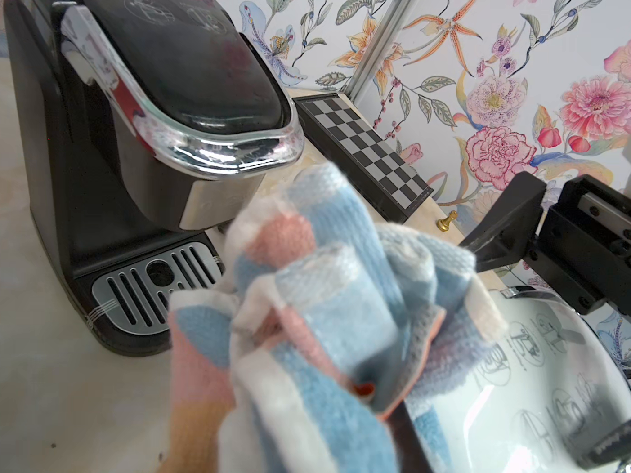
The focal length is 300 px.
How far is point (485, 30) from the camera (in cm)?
66.7
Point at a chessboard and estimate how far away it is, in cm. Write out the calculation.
Pixel: (350, 145)
Endpoints: (306, 97), (415, 210)
Apparent size = √((415 - 306)² + (210 - 97)²) = 157 px
Actual size ≈ 31.1 cm
Distance = focal length · actual size / apparent size = 300 · 31.1 / 157 = 59.4 cm
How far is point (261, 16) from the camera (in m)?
0.569
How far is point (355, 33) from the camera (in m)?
0.755
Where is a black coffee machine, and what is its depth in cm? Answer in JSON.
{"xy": [158, 120], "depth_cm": 13.0}
